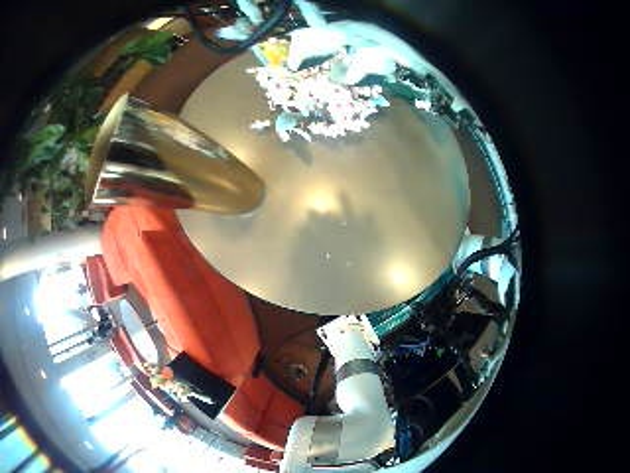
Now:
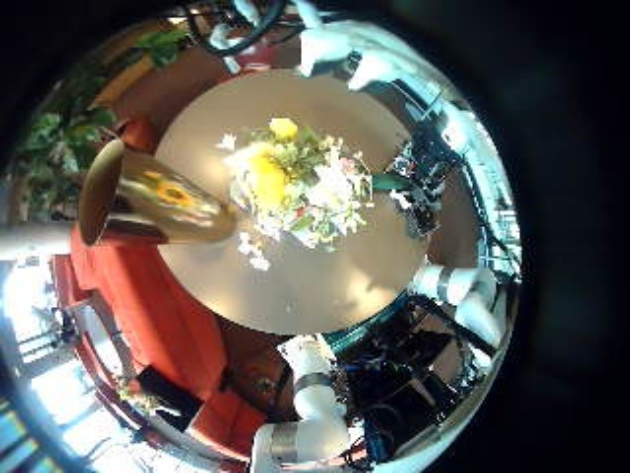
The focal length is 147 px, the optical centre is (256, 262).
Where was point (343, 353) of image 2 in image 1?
[387, 337]
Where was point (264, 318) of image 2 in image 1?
[299, 295]
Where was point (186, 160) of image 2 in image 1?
hidden
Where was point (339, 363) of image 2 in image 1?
[382, 348]
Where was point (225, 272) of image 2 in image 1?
[257, 246]
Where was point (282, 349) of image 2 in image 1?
[321, 333]
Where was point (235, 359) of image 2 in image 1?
[268, 344]
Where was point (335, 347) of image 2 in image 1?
[379, 330]
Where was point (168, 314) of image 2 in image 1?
[200, 299]
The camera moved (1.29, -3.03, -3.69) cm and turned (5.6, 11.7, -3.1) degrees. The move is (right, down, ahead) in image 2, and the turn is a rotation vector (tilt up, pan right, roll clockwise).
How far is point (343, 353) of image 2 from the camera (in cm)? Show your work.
Same point in image 1: (387, 337)
Lens distortion: too large to triangulate
Estimated depth ≈ 38.9 cm
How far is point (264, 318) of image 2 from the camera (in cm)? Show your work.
Same point in image 1: (299, 295)
Lens distortion: small
Without the rotation = (299, 295) rotated by (-5.6, -11.7, 3.1) degrees = (266, 310)
Shift in y = 310 - 318 = -8 px, too small to triangulate
Estimated depth ≈ 34.6 cm
